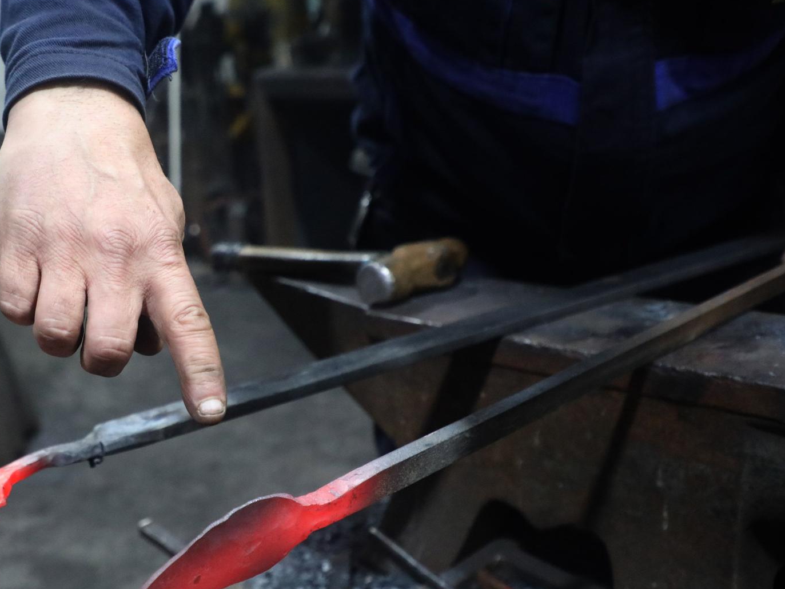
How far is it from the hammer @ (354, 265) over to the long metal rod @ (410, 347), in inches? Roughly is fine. Around 8 in
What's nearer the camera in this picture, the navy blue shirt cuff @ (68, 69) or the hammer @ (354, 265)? The navy blue shirt cuff
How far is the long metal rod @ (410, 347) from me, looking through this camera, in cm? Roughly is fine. Around 75 cm
